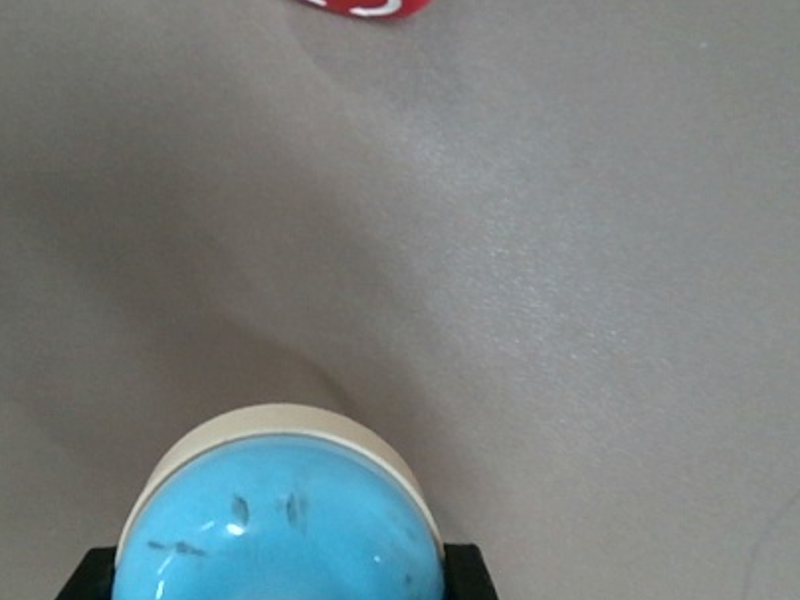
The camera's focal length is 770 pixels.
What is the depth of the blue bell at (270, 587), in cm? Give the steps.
Physical size ≈ 5.4 cm
Edges: (113, 587), (442, 587)
Size in the image = 442 − 113 = 329 px
Distance from the camera = focal length × physical size / size in the image = 770 × 5.4 / 329 = 12.6 cm
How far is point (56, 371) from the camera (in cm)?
18.9
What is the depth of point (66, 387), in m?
0.190
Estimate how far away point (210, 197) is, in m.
0.184
